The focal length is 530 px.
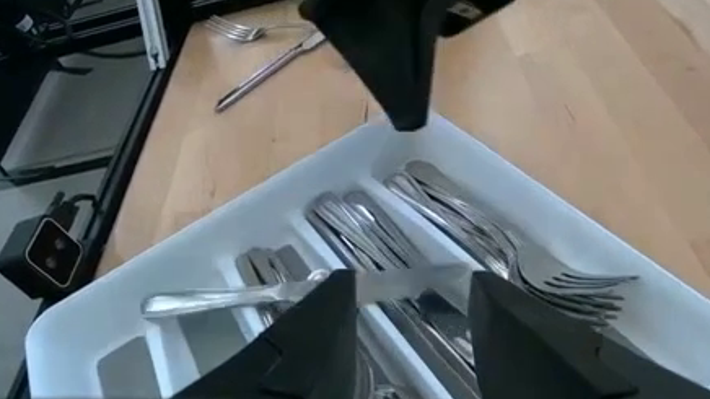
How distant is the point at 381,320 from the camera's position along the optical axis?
296 mm

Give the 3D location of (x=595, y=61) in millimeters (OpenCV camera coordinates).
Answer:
(210, -121, 459)

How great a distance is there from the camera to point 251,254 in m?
0.38

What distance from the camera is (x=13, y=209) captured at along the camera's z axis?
6.675 feet

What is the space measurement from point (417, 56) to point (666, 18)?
353mm

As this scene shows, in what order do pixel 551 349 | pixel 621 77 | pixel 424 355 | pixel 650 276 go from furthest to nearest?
pixel 621 77 > pixel 424 355 > pixel 650 276 > pixel 551 349

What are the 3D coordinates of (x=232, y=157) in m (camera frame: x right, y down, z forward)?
(-0.113, -0.039, 0.490)

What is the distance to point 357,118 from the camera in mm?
483

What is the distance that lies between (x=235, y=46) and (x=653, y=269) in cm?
53.7

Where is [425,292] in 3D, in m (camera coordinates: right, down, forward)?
(0.043, 0.056, 0.319)

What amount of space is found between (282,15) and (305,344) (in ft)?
2.16

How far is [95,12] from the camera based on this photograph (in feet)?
2.46

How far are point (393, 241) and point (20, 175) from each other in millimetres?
2311

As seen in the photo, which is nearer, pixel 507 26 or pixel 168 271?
pixel 168 271

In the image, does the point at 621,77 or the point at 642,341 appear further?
the point at 621,77

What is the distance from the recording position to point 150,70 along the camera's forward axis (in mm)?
653

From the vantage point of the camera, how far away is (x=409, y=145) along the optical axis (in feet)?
1.31

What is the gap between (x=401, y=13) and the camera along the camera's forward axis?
0.807 ft

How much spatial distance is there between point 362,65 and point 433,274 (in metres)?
0.14

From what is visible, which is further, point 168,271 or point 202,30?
point 202,30

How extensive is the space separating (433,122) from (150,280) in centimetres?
22.4

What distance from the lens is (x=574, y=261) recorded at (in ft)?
0.98

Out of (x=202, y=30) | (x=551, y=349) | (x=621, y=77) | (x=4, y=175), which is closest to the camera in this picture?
(x=551, y=349)
